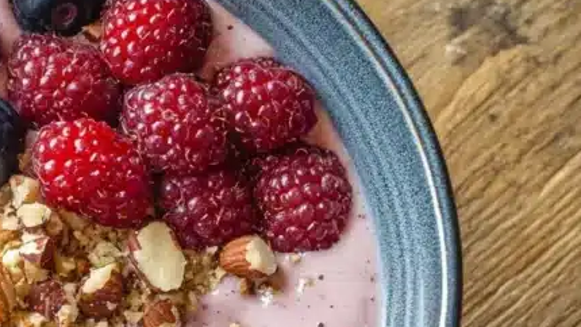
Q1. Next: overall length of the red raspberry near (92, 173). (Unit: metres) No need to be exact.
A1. ~0.02 m

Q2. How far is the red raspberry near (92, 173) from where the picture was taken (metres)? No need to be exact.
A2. ~0.32 m

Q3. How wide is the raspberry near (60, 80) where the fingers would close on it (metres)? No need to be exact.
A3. ~0.02 m

